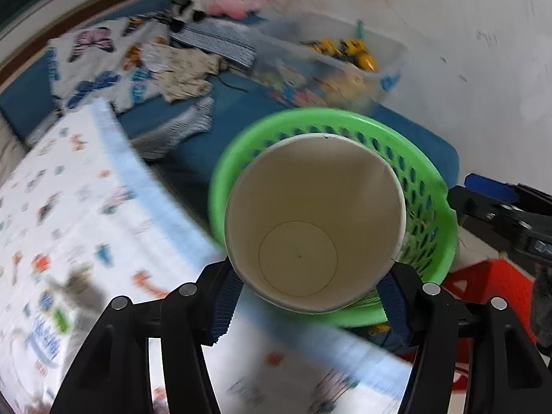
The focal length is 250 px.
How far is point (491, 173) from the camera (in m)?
0.760
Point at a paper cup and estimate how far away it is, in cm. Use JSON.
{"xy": [315, 215], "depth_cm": 11.8}
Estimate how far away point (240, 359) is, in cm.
15.3
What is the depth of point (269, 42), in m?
0.615
